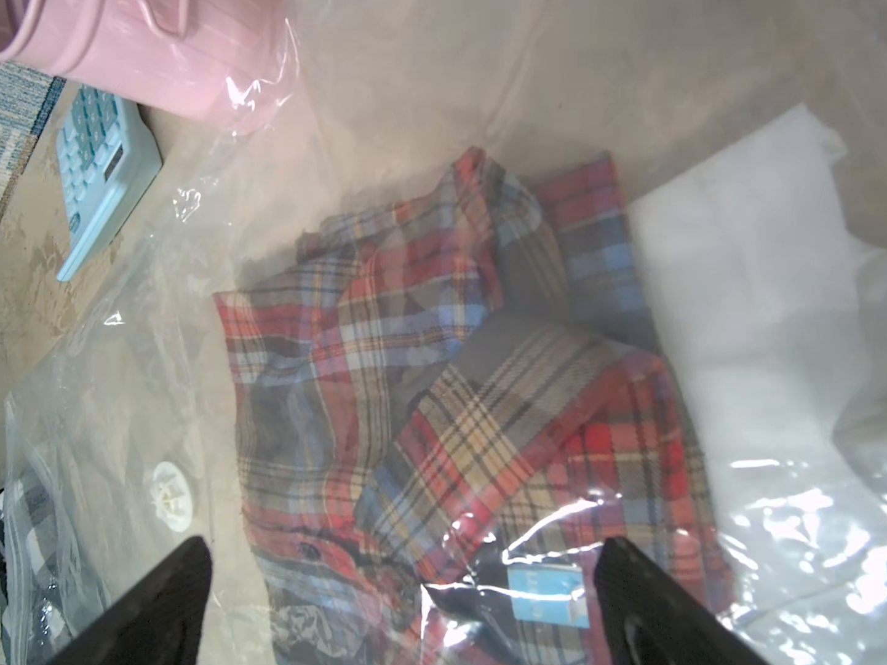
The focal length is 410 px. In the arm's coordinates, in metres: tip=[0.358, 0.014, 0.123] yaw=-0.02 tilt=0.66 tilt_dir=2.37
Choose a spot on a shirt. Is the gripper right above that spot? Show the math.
Shirt: at (462, 429)
Spot straight below the gripper: (495, 480)
Gap right in the picture ≈ -0.013 m
Gap up in the picture ≈ 0.016 m
Picture right, in the arm's axes = (cos(yaw), sin(yaw)) = (cos(-0.02), sin(-0.02)) = (1.000, -0.020)
Picture up, in the arm's axes = (-sin(yaw), cos(yaw)) = (0.020, 1.000)
Move = gap right · picture right + gap up · picture up = -0.013 · (1.000, -0.020) + 0.016 · (0.020, 1.000) = (-0.013, 0.016) m
Goal = tip + move = (0.358, 0.014) + (-0.013, 0.016) = (0.345, 0.030) m
Length of the move = √((-0.013)² + 0.016²) = 0.021 m
Lined up (within 0.02 m)? 0.021 ≥ 0.02, so no
